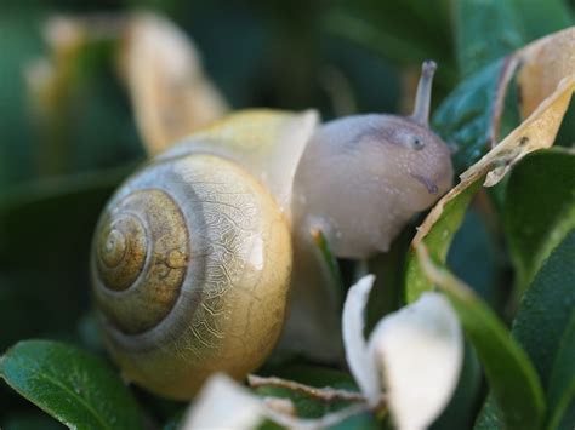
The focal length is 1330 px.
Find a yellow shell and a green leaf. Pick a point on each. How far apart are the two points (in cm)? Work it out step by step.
Yellow shell: at (191, 273), depth ≈ 8.7 cm
Green leaf: at (437, 242), depth ≈ 8.4 cm
Difference across the image ≈ 1.6 cm
Depth difference = 8.7 - 8.4 = 0.3 cm
Straight-line distance = √(difference across the image² + depth difference²) = √(1.6² + 0.3²) = 1.6 cm
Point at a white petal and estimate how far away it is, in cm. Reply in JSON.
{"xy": [358, 339], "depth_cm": 7.6}
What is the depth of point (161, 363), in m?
0.09
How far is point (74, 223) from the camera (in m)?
0.12
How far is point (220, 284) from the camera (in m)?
0.09
